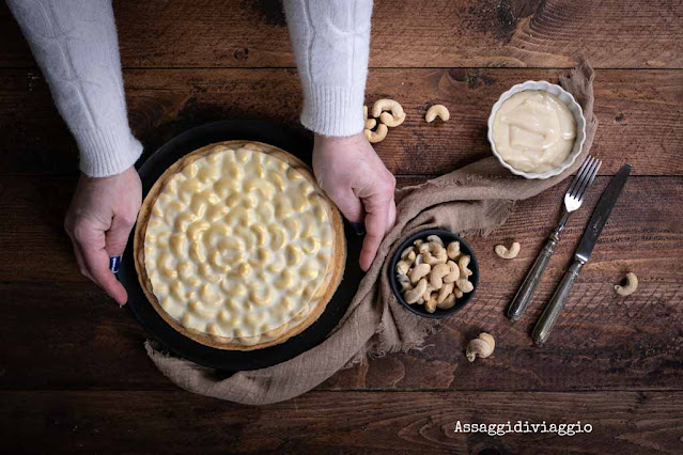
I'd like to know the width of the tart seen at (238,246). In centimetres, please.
22.3 centimetres
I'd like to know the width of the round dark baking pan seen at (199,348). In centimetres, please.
27.3 centimetres
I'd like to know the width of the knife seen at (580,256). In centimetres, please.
1.6 centimetres
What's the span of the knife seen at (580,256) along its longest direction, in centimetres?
22.4 centimetres
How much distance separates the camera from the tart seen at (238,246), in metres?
0.861 metres
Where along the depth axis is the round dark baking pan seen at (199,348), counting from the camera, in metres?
0.884 metres
